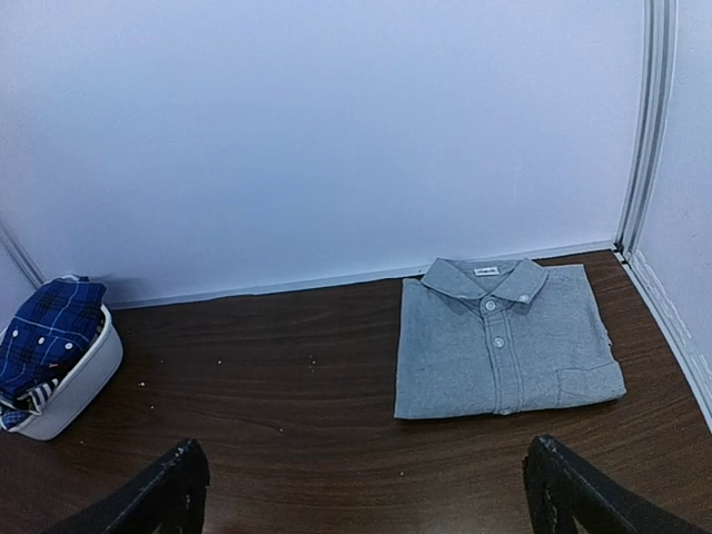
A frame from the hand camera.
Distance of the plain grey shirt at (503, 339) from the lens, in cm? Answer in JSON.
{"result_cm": 39.8}
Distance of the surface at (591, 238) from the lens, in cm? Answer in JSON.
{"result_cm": 54.5}
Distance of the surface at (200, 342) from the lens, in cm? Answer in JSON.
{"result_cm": 53.9}
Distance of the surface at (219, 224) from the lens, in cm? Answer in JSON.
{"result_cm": 55.6}
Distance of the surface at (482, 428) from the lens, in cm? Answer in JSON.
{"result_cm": 35.7}
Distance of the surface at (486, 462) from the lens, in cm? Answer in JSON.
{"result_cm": 32.8}
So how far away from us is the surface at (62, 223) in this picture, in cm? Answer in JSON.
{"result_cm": 55.9}
